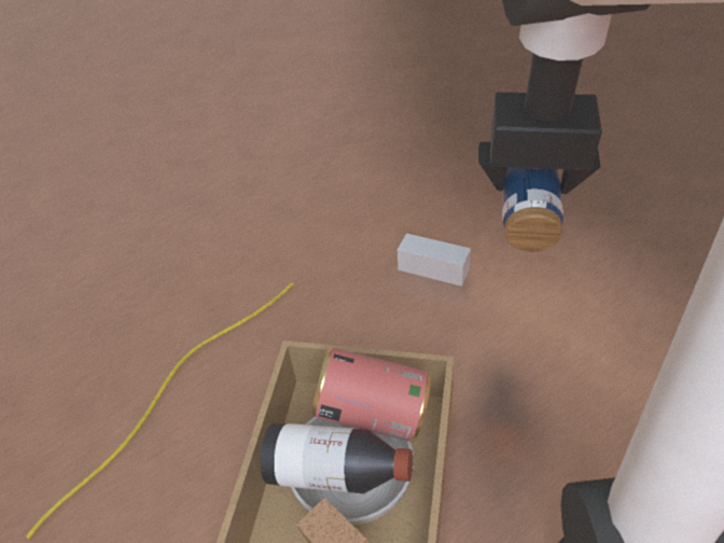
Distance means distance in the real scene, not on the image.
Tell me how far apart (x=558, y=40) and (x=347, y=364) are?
353 mm

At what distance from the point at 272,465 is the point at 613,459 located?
371 mm

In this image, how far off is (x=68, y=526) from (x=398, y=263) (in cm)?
52.3

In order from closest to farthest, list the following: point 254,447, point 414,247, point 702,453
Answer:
1. point 702,453
2. point 254,447
3. point 414,247

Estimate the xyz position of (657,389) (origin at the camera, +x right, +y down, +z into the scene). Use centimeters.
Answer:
(17.1, 6.8, 37.8)

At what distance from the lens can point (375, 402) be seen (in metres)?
0.640

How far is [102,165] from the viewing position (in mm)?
1193

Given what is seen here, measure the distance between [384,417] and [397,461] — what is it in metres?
0.049

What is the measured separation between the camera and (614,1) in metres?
0.429

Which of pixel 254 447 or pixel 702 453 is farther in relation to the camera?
pixel 254 447

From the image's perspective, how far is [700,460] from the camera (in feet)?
1.189

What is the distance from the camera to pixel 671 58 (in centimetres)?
130.0

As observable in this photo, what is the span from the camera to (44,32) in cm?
164.1

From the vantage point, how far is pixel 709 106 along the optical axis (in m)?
1.172

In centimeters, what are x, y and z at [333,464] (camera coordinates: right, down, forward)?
(-2.7, 18.1, 60.6)

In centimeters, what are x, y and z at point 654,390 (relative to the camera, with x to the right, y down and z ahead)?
(17.2, 7.0, 38.4)

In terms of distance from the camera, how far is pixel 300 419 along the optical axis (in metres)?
0.771

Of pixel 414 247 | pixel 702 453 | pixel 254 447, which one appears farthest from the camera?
pixel 414 247

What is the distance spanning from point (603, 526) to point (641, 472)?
0.082 metres

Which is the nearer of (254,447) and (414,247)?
(254,447)

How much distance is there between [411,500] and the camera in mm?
690

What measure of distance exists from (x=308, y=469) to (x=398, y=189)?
57.4cm
